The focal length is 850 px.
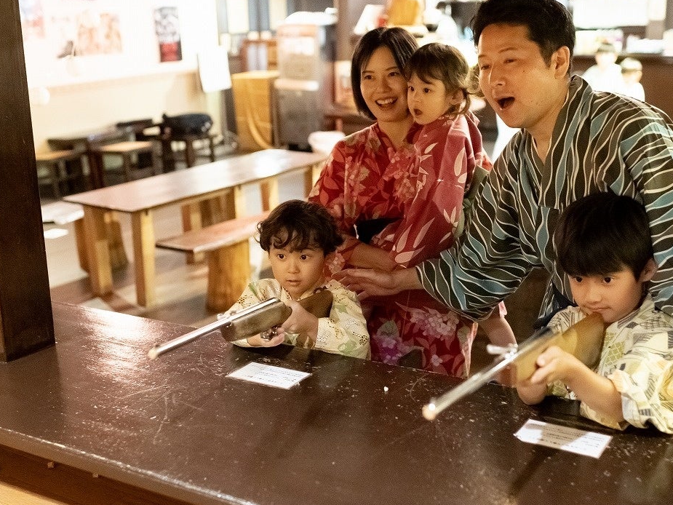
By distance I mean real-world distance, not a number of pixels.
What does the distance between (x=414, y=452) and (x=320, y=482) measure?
0.20 m

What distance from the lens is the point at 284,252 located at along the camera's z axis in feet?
7.57

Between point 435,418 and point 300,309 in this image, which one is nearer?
point 435,418

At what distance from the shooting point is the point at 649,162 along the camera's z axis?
1774 mm

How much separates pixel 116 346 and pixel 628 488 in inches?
52.6

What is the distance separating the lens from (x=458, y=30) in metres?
11.0

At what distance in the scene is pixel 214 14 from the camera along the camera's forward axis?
11.5 metres

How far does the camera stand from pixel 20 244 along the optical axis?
211 cm

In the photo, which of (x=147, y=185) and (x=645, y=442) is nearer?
(x=645, y=442)

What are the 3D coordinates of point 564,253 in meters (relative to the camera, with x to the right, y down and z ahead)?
(0.46, 0.00, 1.73)

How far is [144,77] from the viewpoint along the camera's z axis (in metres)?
10.3

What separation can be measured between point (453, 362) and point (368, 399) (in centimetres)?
95

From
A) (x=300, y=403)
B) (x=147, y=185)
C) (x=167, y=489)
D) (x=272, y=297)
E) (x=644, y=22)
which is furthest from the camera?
(x=644, y=22)

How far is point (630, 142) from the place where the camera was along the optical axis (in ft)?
6.02

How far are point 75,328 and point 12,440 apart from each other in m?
0.62

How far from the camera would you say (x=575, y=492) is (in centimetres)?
143

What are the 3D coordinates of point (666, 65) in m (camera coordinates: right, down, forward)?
(4.19, -2.37, 10.73)

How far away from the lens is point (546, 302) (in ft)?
7.40

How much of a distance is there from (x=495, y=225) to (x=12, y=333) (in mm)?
1249

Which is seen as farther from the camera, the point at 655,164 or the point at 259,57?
the point at 259,57

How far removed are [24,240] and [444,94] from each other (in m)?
1.23

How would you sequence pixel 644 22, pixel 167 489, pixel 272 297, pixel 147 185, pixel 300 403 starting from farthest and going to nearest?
pixel 644 22, pixel 147 185, pixel 272 297, pixel 300 403, pixel 167 489

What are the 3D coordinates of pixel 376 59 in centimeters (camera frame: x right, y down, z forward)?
(12, -59, 259)
